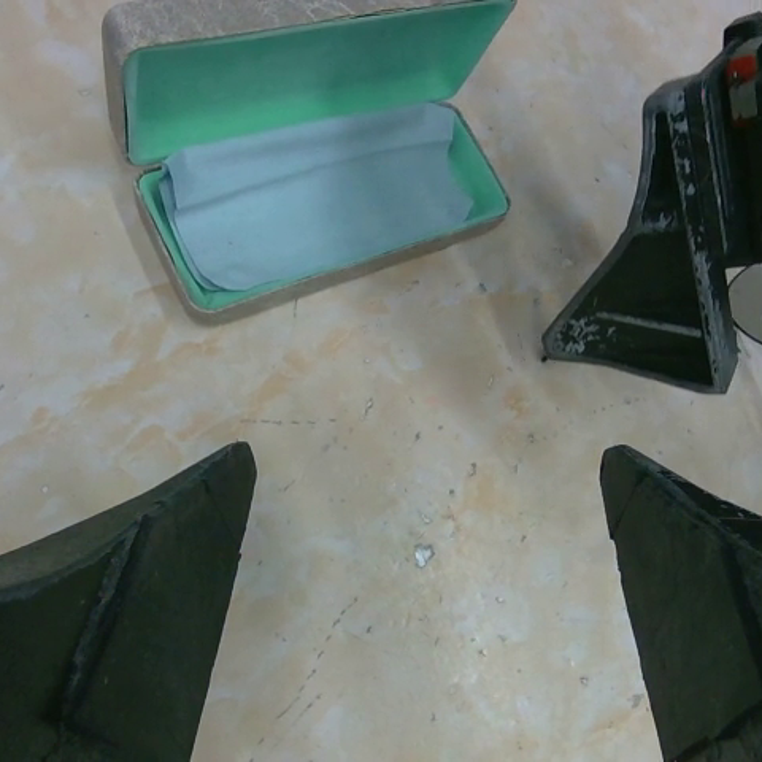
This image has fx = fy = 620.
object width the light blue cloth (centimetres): 6
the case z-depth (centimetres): 21
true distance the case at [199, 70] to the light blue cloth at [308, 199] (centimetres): 7
